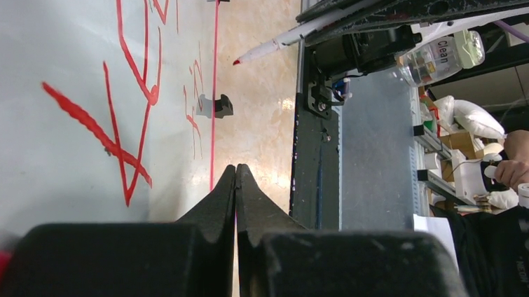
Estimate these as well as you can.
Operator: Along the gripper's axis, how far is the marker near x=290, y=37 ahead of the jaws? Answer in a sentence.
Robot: The approach-axis offset between the TCP and the marker near x=290, y=37 is 100 millimetres.
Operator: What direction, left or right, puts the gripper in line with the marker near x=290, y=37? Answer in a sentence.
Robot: With the gripper as reference, the marker near x=290, y=37 sits to the right.
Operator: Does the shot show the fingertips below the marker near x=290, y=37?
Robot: Yes.
